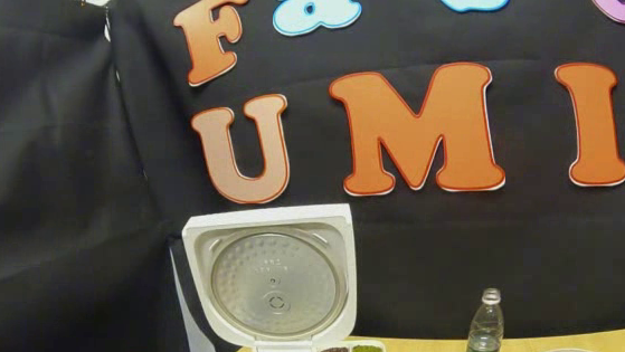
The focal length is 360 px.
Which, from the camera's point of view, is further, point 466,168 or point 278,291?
point 466,168

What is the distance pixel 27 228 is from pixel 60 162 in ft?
0.794

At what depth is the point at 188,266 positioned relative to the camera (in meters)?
1.089

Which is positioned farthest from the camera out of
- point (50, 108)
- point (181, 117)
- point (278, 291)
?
point (181, 117)

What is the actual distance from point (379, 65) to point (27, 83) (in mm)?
930

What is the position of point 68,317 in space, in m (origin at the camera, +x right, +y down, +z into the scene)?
(-0.601, 0.390, 0.669)

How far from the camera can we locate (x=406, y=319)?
734mm

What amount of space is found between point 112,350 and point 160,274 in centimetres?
33.1

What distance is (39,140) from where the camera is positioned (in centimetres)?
74.5

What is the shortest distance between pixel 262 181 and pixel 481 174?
0.531m

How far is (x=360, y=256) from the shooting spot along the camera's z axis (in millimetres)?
760

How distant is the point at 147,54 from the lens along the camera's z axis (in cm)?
106.6

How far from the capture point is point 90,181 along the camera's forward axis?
34.30 inches

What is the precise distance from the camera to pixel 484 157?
0.673 metres

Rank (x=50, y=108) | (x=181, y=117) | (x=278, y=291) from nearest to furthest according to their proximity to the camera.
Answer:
(x=278, y=291), (x=50, y=108), (x=181, y=117)

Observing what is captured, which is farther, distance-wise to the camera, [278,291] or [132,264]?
[132,264]

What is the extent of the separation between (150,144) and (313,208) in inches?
32.90

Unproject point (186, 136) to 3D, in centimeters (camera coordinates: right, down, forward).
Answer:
(-38.4, -14.5, 105.1)

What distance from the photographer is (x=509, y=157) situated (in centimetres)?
65.8

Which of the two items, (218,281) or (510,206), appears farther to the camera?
(510,206)

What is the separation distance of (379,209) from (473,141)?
259mm

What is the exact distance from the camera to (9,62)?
2.269 feet

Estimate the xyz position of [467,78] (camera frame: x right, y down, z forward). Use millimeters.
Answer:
(324, -233, 668)
